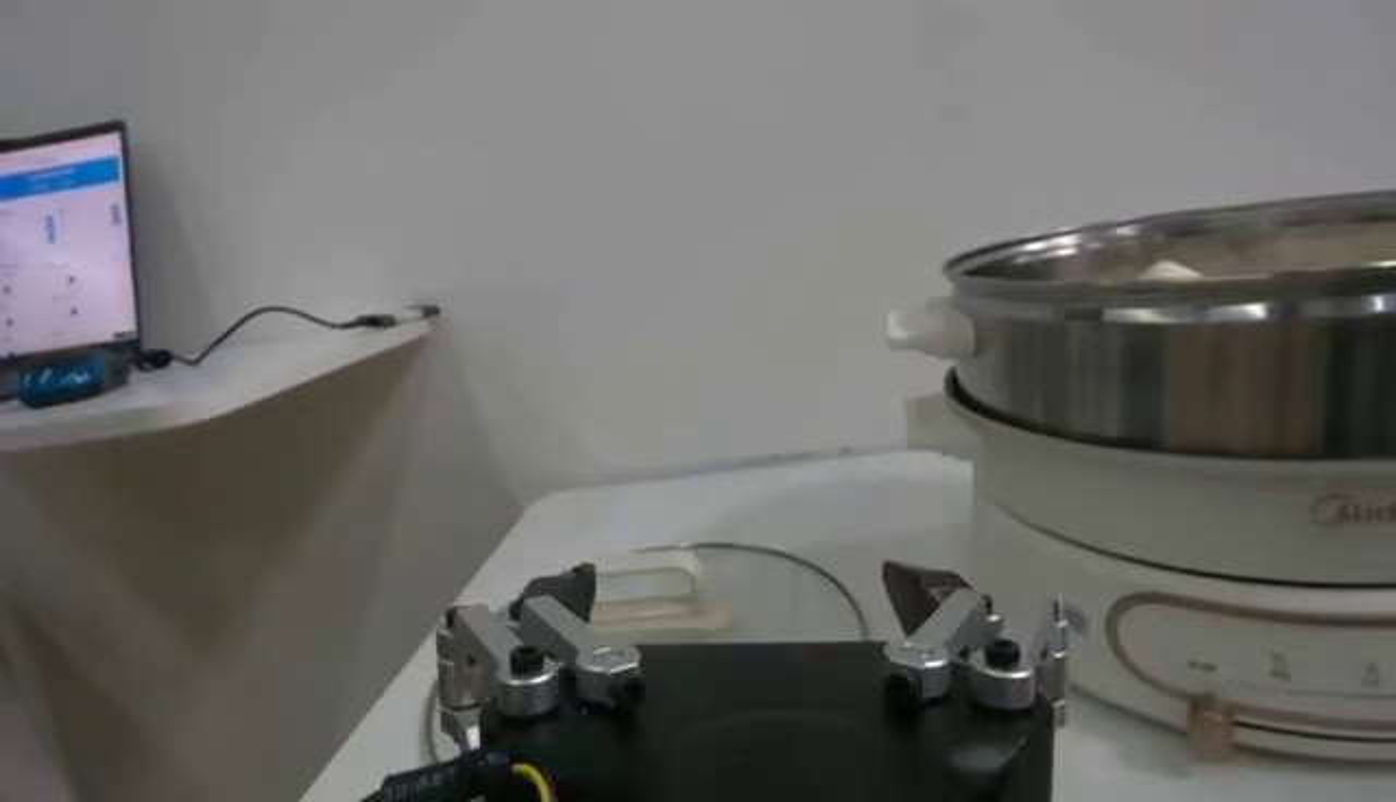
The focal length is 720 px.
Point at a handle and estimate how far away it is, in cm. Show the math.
Position in the image: (932, 330)
Edges: (888, 329), (973, 329)
Span in pixels = 973 - 888 = 85 px
True span ≈ 4.6 cm
Depth = focal length · true span / span in pixels = 720 · 4.6 / 85 = 39.0 cm
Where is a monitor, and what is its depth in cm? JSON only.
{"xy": [66, 192], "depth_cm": 74.4}
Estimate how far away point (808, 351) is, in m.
0.737
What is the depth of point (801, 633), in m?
0.467
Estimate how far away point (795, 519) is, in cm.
62.9
